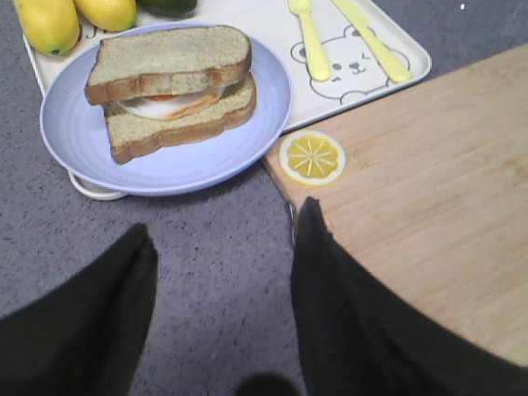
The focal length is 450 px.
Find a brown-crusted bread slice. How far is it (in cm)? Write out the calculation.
Position in the image: (179, 60)
Edge pixels: (91, 72), (251, 51)
Span in the image = √((251 − 91)² + (72 − 51)²) = 161 px
Real span ≈ 13.7 cm
Depth = focal length × real span ÷ span in the image = 450 × 13.7 ÷ 161 = 38.3 cm
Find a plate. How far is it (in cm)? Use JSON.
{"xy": [71, 124], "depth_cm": 41.7}
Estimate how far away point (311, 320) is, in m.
0.104
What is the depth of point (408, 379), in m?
0.065
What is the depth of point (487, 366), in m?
0.065
